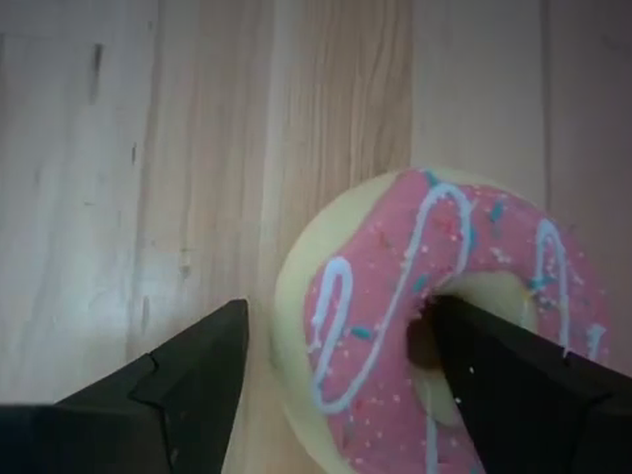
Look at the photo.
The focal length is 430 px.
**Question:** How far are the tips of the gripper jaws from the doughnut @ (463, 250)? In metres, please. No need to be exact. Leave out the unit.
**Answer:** 0.03

